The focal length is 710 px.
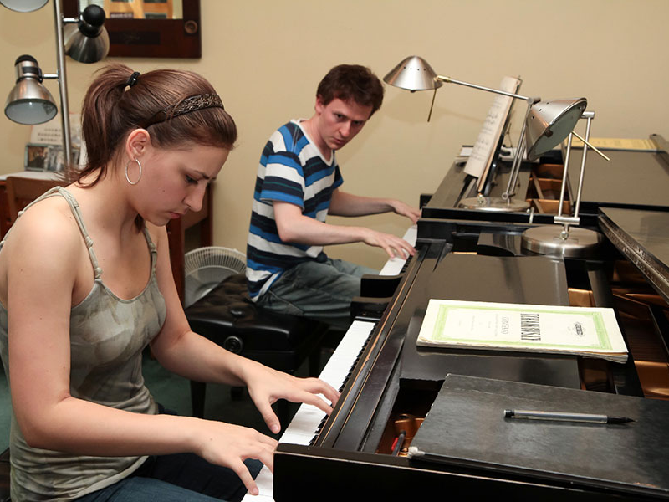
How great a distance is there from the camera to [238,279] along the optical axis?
287cm

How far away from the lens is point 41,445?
1168mm

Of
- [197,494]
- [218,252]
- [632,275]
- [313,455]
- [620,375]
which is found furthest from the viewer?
[218,252]

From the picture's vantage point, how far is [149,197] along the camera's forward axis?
1281 mm

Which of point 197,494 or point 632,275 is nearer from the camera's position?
point 197,494

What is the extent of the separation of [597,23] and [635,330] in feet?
6.92

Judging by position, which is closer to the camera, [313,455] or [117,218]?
[313,455]

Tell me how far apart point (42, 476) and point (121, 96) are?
27.6 inches

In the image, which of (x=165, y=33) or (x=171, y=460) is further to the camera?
(x=165, y=33)

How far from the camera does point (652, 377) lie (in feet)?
4.14

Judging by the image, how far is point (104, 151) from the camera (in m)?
1.30

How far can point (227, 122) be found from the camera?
131 centimetres

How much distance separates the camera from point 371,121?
3.44 m

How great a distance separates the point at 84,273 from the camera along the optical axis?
4.08ft

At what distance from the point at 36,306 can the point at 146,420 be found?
10.0 inches

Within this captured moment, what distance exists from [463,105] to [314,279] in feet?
4.20

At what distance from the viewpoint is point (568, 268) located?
1.63 m

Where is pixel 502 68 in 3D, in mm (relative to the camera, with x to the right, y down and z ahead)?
(764, -832, 3260)

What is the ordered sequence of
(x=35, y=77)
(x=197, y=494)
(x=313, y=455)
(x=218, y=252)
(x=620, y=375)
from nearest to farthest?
(x=313, y=455) < (x=620, y=375) < (x=197, y=494) < (x=35, y=77) < (x=218, y=252)

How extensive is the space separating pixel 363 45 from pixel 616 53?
1132mm

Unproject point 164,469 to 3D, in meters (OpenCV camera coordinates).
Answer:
(-0.34, 0.44, 1.43)

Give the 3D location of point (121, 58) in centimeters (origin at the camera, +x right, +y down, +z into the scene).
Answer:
(-109, -98, 365)

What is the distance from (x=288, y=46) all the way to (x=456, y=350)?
8.59ft
